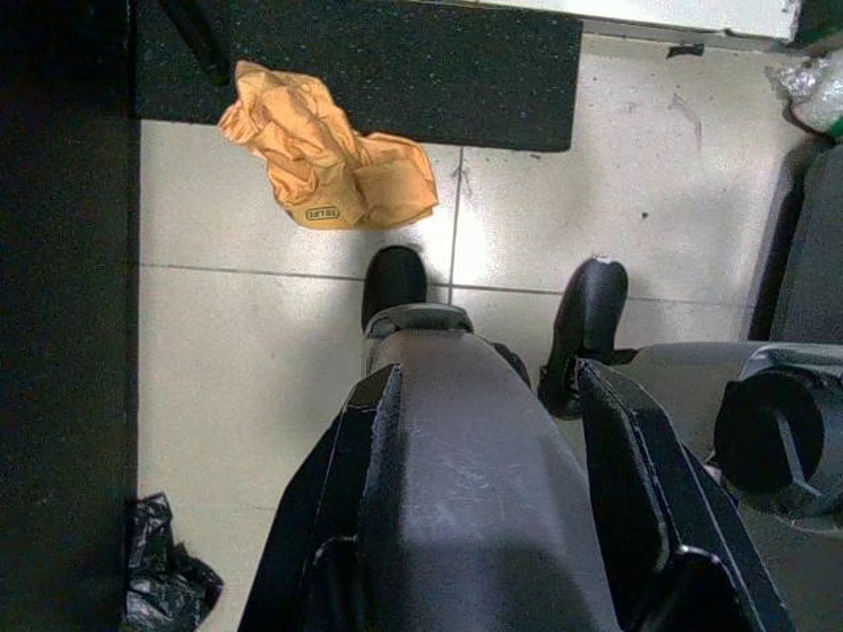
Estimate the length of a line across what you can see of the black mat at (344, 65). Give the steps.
True span ≈ 44.7 cm
Edges: (133, 47), (576, 85)
Span in pixels = √((576 − 133)² + (85 − 47)²) = 445 px
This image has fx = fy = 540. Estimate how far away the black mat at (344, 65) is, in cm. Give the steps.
Depth = focal length × true span / span in pixels = 540 × 44.7 / 445 = 54.2 cm
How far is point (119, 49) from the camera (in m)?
0.497
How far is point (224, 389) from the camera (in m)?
0.603
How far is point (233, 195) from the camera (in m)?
0.571
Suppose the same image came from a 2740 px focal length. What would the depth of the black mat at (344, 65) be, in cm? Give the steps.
Depth = focal length × true span / span in pixels = 2740 × 44.7 / 445 = 275.2 cm
